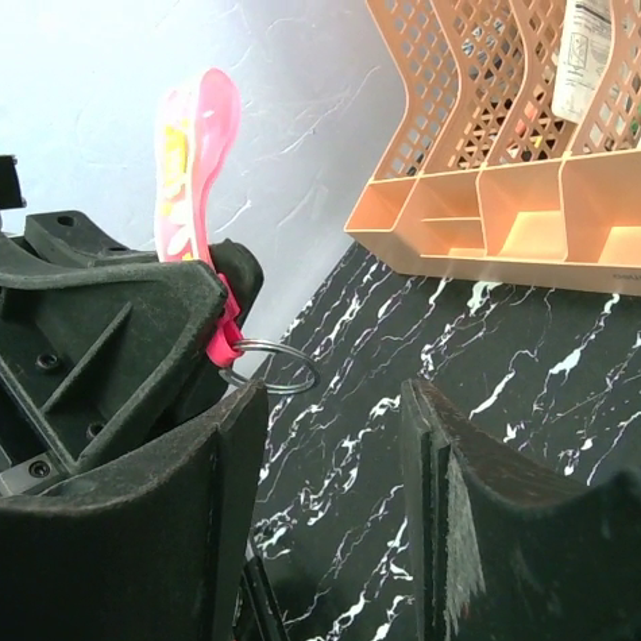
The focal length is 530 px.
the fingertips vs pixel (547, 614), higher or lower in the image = higher
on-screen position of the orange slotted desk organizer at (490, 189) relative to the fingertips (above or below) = above
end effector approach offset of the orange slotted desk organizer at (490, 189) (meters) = 0.299
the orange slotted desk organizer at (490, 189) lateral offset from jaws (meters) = 0.124 right
